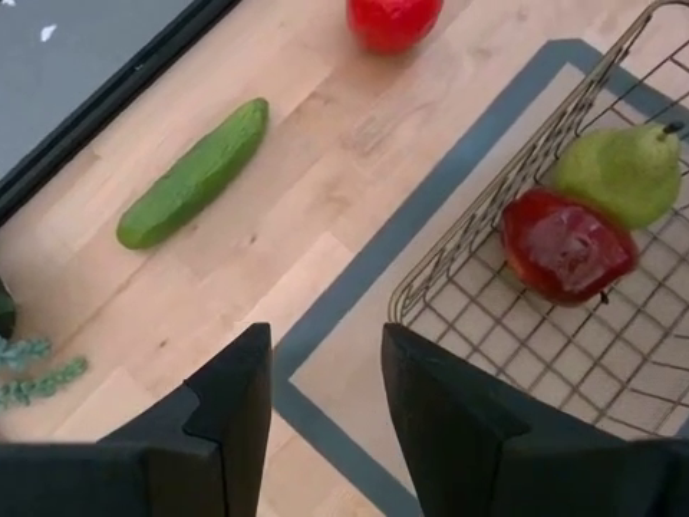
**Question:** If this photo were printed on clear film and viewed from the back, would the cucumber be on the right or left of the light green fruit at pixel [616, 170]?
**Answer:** right

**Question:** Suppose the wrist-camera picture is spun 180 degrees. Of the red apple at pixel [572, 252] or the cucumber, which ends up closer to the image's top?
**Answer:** the red apple

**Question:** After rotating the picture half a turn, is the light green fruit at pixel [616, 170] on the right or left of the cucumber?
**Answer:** left

